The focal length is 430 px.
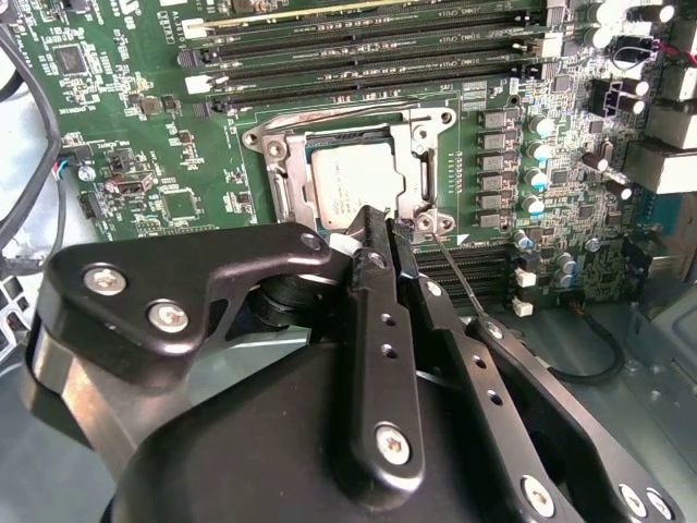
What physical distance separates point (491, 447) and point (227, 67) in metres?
0.18

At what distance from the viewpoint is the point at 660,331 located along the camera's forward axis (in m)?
0.20

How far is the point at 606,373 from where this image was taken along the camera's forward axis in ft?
0.68

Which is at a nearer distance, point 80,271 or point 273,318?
point 80,271

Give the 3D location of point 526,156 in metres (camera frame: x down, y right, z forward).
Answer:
(-0.051, 0.089, 0.213)

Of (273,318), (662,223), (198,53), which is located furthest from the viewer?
(662,223)

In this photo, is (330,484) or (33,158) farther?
(33,158)

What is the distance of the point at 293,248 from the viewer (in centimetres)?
10.9

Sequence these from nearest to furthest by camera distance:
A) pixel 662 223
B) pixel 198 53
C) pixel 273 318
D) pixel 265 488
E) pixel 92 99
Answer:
1. pixel 265 488
2. pixel 273 318
3. pixel 198 53
4. pixel 92 99
5. pixel 662 223

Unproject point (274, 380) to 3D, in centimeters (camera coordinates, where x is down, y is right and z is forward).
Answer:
(2.2, -1.3, 7.7)

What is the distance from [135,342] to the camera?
0.07 m

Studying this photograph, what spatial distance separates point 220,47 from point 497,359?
167mm

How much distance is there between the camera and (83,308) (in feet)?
0.22

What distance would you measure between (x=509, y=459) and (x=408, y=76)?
170mm

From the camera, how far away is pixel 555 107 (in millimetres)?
202

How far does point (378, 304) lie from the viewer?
0.329 feet

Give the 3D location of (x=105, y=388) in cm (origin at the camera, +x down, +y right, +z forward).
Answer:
(2.1, -3.9, 6.8)

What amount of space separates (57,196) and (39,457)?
13.5 centimetres

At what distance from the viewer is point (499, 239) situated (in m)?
0.24

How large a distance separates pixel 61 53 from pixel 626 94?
0.25 metres

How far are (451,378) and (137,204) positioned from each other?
196 mm

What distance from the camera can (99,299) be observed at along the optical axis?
0.228ft
